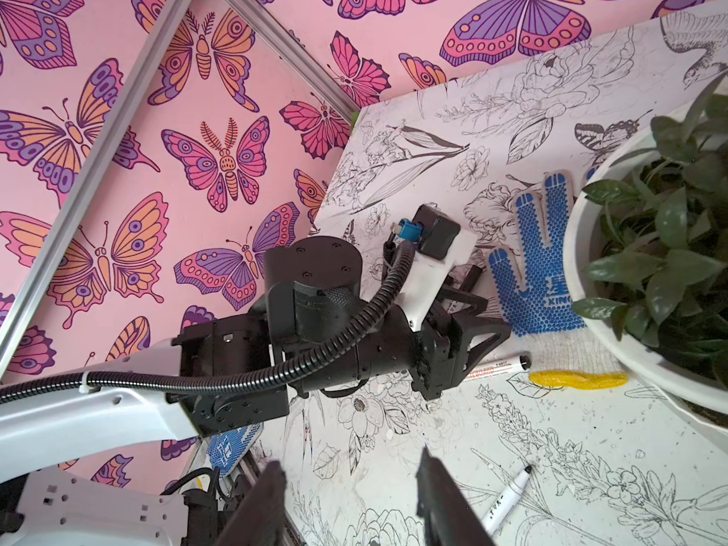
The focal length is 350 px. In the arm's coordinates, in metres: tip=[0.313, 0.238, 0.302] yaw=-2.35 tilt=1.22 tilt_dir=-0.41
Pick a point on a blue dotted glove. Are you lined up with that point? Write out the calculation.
Blue dotted glove: pixel (538, 311)
Where the gripper would land if lowered vertically: (612, 512)
Offset right in the image ≈ -0.001 m
Offset up in the image ≈ 0.162 m
Image right, in the arm's axes = (cos(yaw), sin(yaw)) = (cos(-2.35), sin(-2.35)) = (-0.703, -0.711)
Image up, in the arm's axes = (-sin(yaw), cos(yaw)) = (0.711, -0.703)
Move = offset right × image right + offset up × image up = -0.001 × (-0.703, -0.711) + 0.162 × (0.711, -0.703) = (0.116, -0.113) m
Target = tip + move = (0.313, 0.238) + (0.116, -0.113) = (0.429, 0.125) m
Distance to move = √(0.116² + (-0.113)²) = 0.162 m
Lined up (within 0.02 m)? 0.162 ≥ 0.02, so no
